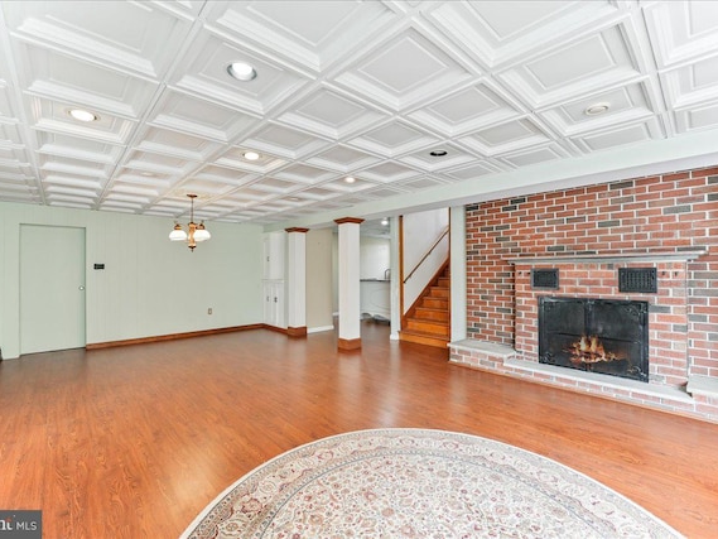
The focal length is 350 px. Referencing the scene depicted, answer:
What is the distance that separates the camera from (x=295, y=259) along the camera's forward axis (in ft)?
23.9

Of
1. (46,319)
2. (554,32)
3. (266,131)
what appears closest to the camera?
(554,32)

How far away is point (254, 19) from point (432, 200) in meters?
3.37

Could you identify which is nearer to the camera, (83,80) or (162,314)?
(83,80)

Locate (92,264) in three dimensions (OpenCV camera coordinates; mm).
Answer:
(-4735, -90, 6234)

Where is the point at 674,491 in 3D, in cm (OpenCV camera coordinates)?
(195, 137, 217)

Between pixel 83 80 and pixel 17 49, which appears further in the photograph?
pixel 83 80

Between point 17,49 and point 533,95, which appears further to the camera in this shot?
point 533,95

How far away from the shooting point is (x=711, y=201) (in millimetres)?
3387

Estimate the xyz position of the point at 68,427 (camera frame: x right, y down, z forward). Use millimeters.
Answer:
(-2555, 1388, 3085)

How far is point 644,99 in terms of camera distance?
2.42m

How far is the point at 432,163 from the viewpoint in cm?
373

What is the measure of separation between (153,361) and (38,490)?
3.32 m

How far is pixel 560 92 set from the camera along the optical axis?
2376 millimetres

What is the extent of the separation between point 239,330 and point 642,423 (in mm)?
7087

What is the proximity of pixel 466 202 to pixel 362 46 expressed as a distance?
10.2 ft

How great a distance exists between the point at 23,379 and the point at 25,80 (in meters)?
4.18

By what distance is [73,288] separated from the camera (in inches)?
245

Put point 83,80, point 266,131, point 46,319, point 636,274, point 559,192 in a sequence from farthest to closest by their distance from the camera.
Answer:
point 46,319
point 559,192
point 636,274
point 266,131
point 83,80

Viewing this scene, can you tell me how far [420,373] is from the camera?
4.64m

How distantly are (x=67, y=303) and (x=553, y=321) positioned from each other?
775 cm

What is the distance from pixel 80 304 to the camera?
248 inches

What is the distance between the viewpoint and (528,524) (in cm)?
188
